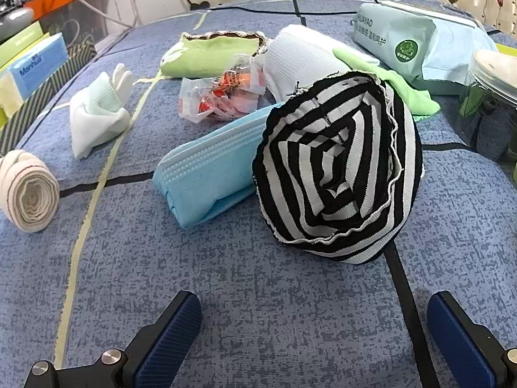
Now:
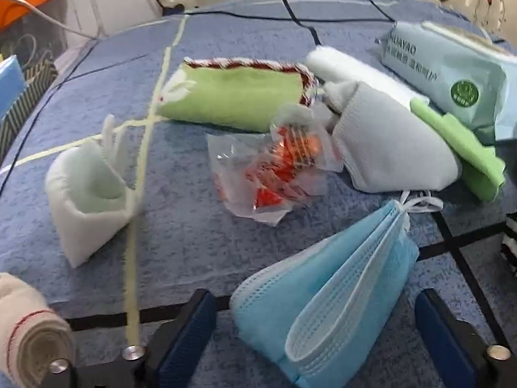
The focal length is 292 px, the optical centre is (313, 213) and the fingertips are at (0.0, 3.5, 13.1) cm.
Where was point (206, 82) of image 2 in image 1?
[195, 48]
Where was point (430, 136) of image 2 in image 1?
[336, 66]
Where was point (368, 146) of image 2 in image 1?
[284, 74]
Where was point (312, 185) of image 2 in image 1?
[244, 104]
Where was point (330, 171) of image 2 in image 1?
[255, 93]
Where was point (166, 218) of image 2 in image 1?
[144, 129]
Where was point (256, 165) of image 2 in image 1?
[206, 92]
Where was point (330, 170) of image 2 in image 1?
[253, 91]
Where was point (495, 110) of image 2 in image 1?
[425, 56]
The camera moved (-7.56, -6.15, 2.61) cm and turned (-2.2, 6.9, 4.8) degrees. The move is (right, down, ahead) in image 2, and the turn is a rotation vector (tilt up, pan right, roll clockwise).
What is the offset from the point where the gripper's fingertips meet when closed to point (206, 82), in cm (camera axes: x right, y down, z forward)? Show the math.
Match in image 1: (195, 48)
Lens distortion: too large to triangulate
Estimated depth ~ 17.9 cm
Right of the camera ~ -7.4 cm
Down from the camera ~ -9.1 cm
Offset = (right, down, depth) - fingertips = (-7.4, -9.1, 17.9) - (0.0, 3.5, 13.1) = (-7.4, -12.6, 4.8) cm
Between the fingers? no
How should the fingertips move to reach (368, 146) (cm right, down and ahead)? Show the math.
Match in image 1: (284, 74)
Lens distortion: large, but it has little effect on this depth
Corrected for the turn = (284, 74) rotated by (2.2, -6.9, -4.8) degrees = (234, 61)
Shift in x = 234 - 368 = -134 px
Pixels from centre = 234 - 313 = -79 px
Depth = (focal length * move right - pixels from centre * move ahead) / shift = (292 * (-7.56) - (-79) * 2.61) / (-134) = (-2207.52 - (-206.19)) / (-134) = -2001.33 / (-134) = 14.9 cm
Right of the camera = (x - centre x) * depth / focal length = (368 - 313) * 14.9 / 292 = 2.8 cm
Down from the camera = (y - centre y) * depth / focal length = (146 - 213) * 14.9 / 292 = -3.4 cm
Offset = (right, down, depth) - fingertips = (2.8, -3.4, 14.9) - (0.0, 3.5, 13.1) = (2.8, -6.9, 1.8) cm
Between the fingers? no
